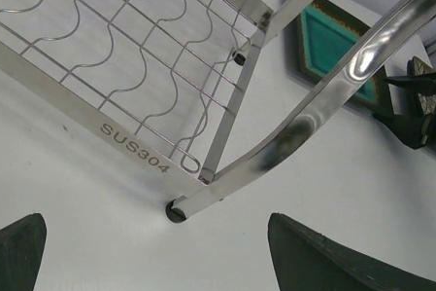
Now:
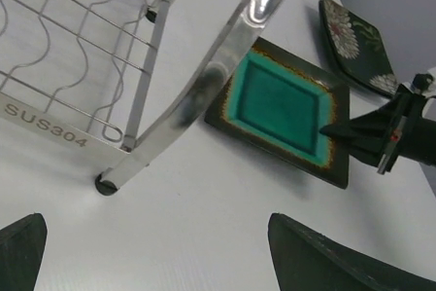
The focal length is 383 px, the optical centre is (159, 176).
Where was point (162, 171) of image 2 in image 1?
[231, 209]
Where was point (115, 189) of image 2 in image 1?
[183, 218]
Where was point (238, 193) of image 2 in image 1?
hidden
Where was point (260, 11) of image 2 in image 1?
[361, 68]
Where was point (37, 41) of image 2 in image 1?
[134, 70]
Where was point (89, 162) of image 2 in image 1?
[164, 187]
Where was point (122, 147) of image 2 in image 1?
[200, 179]
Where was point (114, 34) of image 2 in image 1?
[204, 72]
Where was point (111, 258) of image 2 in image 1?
[170, 284]
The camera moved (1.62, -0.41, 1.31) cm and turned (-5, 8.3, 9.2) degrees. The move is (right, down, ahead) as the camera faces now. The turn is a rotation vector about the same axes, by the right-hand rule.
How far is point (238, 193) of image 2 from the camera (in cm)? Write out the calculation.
In image 1: hidden, so can't triangulate
Depth ≈ 45.4 cm
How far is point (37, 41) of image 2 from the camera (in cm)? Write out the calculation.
In image 1: (134, 70)
Lens distortion: small
Without the rotation = (134, 70) rotated by (5, -8.3, -9.2) degrees = (56, 40)
Parallax in x = 56 - 37 = 19 px
Pixels from centre = 56 - 159 = -103 px
Depth = (focal length * move right - pixels from centre * move ahead) / parallax = (383 * 1.62 - (-103) * 1.31) / 19 = (620.46 - (-134.93)) / 19 = 755.39 / 19 = 39.8 cm
